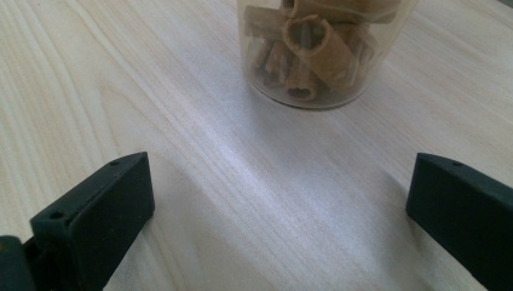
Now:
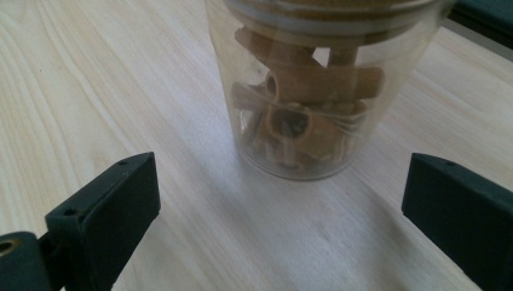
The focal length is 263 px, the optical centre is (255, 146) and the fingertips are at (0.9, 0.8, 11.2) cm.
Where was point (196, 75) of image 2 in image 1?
[204, 14]
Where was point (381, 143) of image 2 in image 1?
[389, 80]
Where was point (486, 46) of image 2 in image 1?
out of view
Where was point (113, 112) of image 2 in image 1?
[118, 45]
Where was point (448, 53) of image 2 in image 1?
[456, 2]
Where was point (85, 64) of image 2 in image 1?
[86, 0]
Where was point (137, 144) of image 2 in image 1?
[144, 75]
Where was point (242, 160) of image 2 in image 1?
[252, 91]
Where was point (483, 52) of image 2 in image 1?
[491, 2]
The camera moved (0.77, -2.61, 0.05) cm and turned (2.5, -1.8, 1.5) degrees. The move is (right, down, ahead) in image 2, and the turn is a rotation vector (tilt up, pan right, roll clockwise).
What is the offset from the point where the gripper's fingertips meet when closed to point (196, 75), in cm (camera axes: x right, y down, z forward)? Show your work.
In image 1: (204, 14)
Lens distortion: small
With the camera's turn undone = (204, 14) rotated by (-2.5, 1.8, -1.5) degrees = (210, 30)
Shift in y = 30 - 75 = -45 px
Pixels from centre = 30 - 146 = -116 px
Depth = (focal length · move down - pixels from centre · move ahead) / shift = (263 · (-2.61) - (-116) · 0.05) / (-45) = (-686.43 - (-5.8)) / (-45) = -680.63 / (-45) = 15.1 cm
Right of the camera = (x - centre x) · depth / focal length = (196 - 255) · 15.1 / 263 = -3.4 cm
Down from the camera = (y - centre y) · depth / focal length = (75 - 146) · 15.1 / 263 = -4.1 cm
From the fingertips = (right, down, depth) - fingertips = (-3.4, -4.1, 15.1) - (0.9, 0.8, 11.2) = (-4.3, -4.9, 3.9) cm
Is that point where the fingertips would close? no
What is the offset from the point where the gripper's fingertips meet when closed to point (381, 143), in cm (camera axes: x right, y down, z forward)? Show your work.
In image 1: (389, 80)
Lens distortion: small
With the camera's turn undone = (389, 80) rotated by (-2.5, 1.8, -1.5) degrees = (396, 87)
Shift in y = 87 - 143 = -56 px
Pixels from centre = 87 - 146 = -59 px
Depth = (focal length · move down - pixels from centre · move ahead) / shift = (263 · (-2.61) - (-59) · 0.05) / (-56) = (-686.43 - (-2.95)) / (-56) = -683.48 / (-56) = 12.2 cm
Right of the camera = (x - centre x) · depth / focal length = (381 - 255) · 12.2 / 263 = 5.8 cm
Down from the camera = (y - centre y) · depth / focal length = (143 - 146) · 12.2 / 263 = -0.1 cm
From the fingertips = (right, down, depth) - fingertips = (5.8, -0.1, 12.2) - (0.9, 0.8, 11.2) = (4.9, -0.9, 1.0) cm
Is that point where the fingertips would close? maybe
